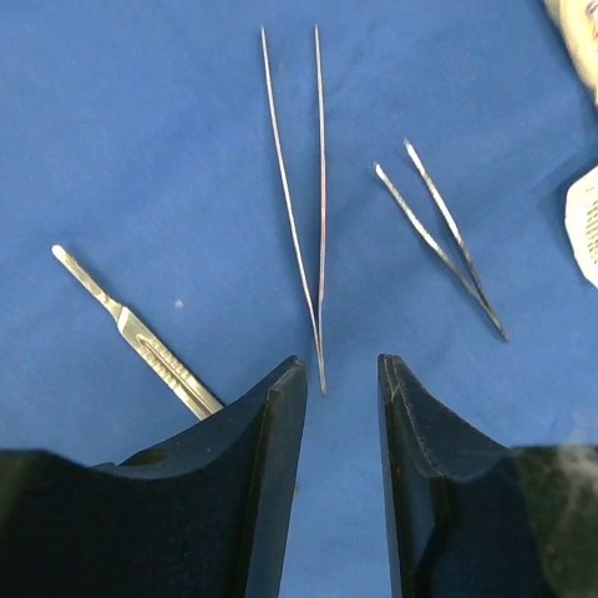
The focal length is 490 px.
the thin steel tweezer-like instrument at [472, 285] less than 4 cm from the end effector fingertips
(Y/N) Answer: N
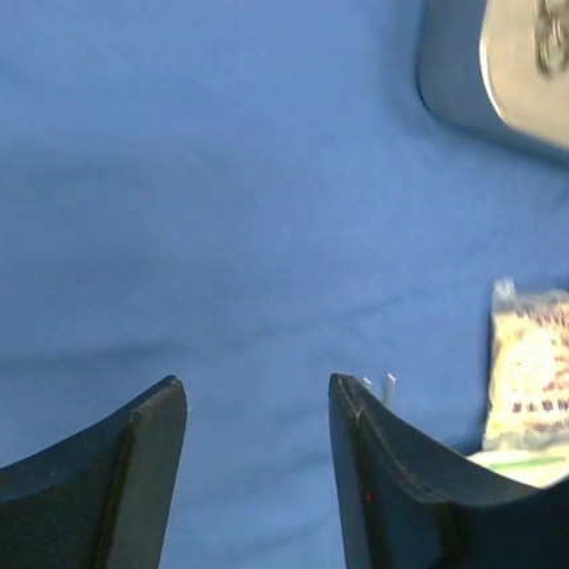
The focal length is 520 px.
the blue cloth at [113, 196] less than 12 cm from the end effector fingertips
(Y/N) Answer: Y
